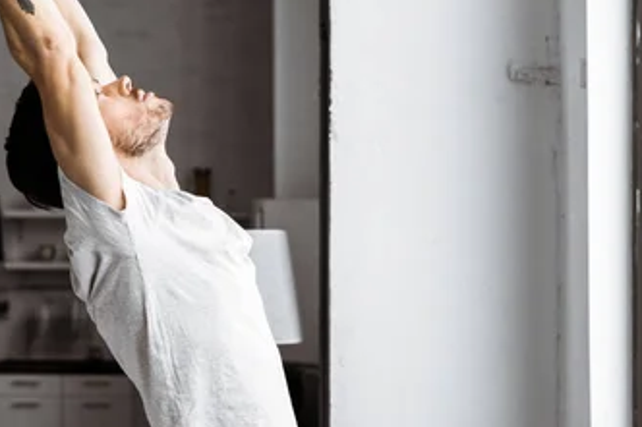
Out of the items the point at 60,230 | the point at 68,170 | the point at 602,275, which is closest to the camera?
the point at 68,170

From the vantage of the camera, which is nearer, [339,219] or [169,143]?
[339,219]

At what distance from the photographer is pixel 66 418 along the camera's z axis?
7.43m

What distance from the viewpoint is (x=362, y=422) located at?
3.57 m

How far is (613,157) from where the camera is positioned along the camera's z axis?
3.48 metres

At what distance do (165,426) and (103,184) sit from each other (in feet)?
1.40

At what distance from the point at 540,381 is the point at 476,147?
0.65m

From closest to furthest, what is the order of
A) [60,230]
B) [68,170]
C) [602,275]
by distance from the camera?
1. [68,170]
2. [602,275]
3. [60,230]

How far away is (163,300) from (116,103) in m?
0.40

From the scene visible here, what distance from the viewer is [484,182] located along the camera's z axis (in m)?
3.63

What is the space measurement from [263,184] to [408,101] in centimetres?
473

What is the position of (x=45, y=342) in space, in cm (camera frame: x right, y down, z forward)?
(-168, 79, 808)

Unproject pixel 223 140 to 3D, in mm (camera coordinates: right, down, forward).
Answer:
(-605, -456, 8298)

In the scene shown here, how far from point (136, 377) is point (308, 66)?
15.8ft

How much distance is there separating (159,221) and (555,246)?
5.50ft

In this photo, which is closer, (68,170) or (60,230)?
(68,170)

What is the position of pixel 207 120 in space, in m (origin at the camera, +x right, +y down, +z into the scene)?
(-0.70, -0.58, 8.28)

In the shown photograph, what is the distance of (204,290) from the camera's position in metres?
2.22

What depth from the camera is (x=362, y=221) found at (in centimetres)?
357

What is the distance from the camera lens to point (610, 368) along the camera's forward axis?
11.3 ft

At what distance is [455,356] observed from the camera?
3.61 m

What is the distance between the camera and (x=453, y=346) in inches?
142

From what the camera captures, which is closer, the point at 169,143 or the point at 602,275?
the point at 602,275
